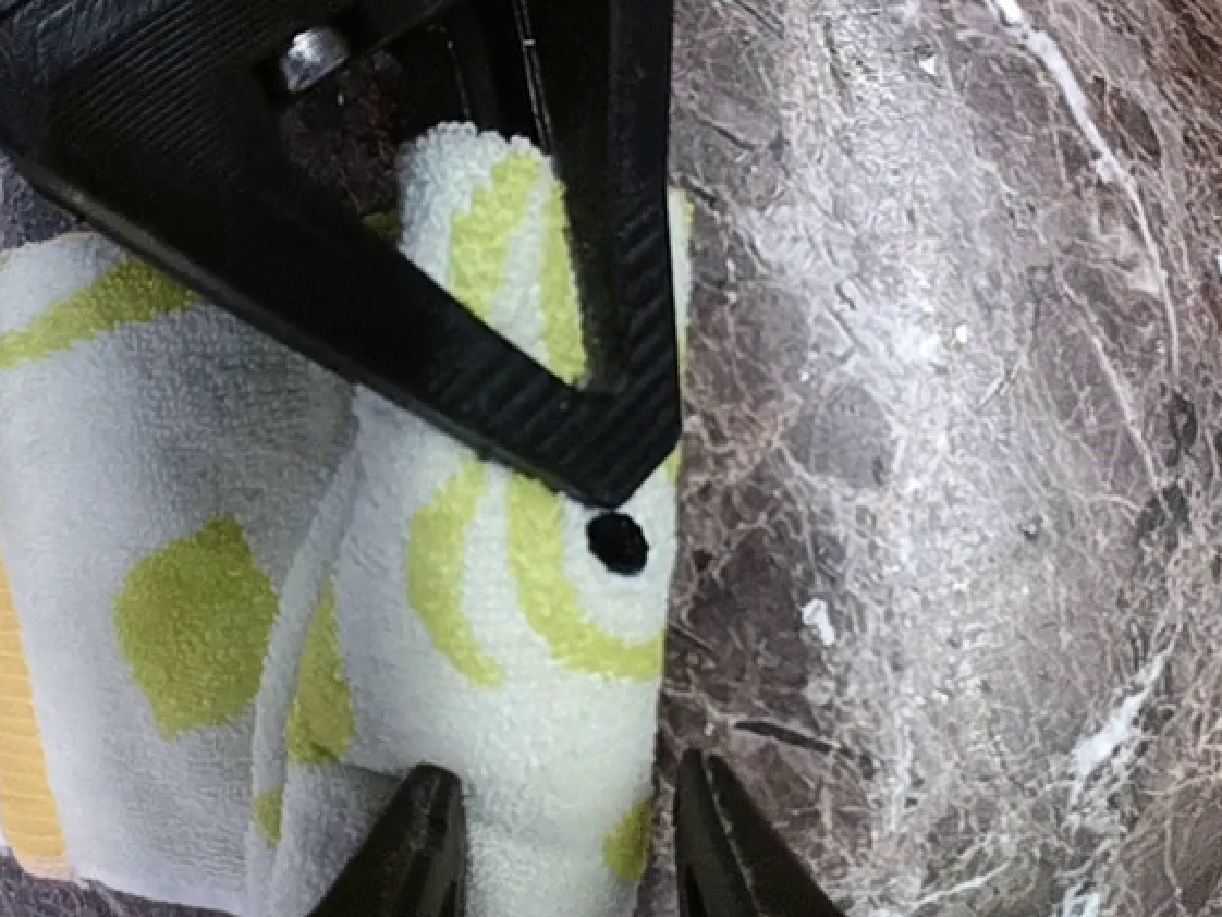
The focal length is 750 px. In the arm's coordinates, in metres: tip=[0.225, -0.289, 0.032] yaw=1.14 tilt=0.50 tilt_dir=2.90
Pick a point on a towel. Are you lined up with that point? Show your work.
Towel: pixel (255, 595)
Going straight down, the gripper lands at: (572, 793)
Offset right in the image ≈ -0.052 m
Offset up in the image ≈ 0.024 m
Image right, in the arm's axes = (cos(yaw), sin(yaw)) = (cos(1.14), sin(1.14)) = (0.418, 0.909)
Image up, in the arm's axes = (-sin(yaw), cos(yaw)) = (-0.909, 0.418)
Move = offset right * image right + offset up * image up = -0.052 * (0.418, 0.909) + 0.024 * (-0.909, 0.418) = (-0.044, -0.037) m
New position = tip + move = (0.225, -0.289) + (-0.044, -0.037) = (0.181, -0.326) m
Length of the move = sqrt((-0.044)^2 + (-0.037)^2) = 0.057 m
Lined up (within 0.02 m)? 0.057 >= 0.02, so no
